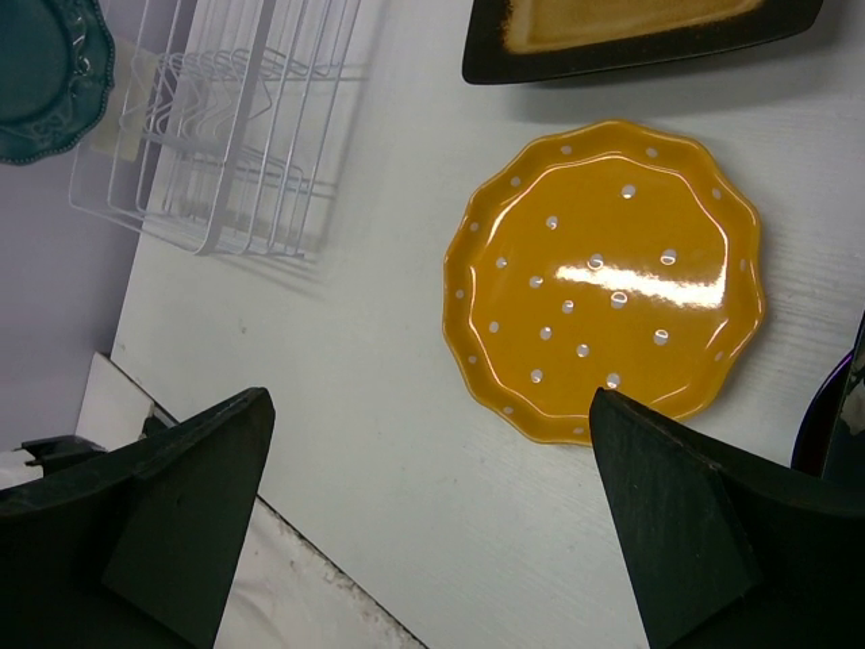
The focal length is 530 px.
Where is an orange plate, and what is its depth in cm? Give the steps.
Position in the image: (602, 260)
Opposite edges: (443, 322), (758, 240)
Apparent span = √((758 − 443)² + (322 − 240)²) = 325 px
True span ≈ 19.2 cm
Depth = focal length × true span ÷ apparent span = 530 × 19.2 ÷ 325 = 31.3 cm
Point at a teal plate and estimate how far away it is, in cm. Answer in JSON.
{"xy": [56, 41], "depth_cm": 48.6}
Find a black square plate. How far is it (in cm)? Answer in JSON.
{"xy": [719, 37], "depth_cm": 25.6}
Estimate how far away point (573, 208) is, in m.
0.336
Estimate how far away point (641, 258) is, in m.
0.308
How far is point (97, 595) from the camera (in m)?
0.073
